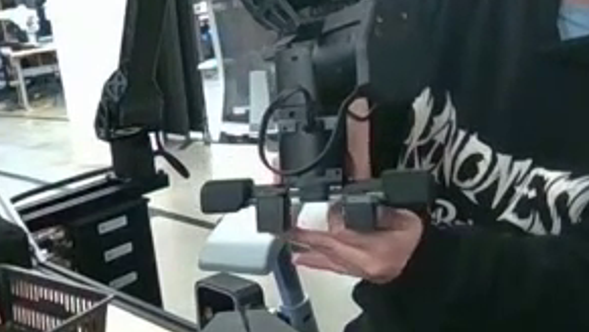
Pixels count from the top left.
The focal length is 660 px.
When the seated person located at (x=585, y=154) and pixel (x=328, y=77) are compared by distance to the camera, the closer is pixel (x=328, y=77).
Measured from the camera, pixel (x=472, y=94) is 23.6 in away.
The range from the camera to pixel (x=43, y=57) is 152.8 in.
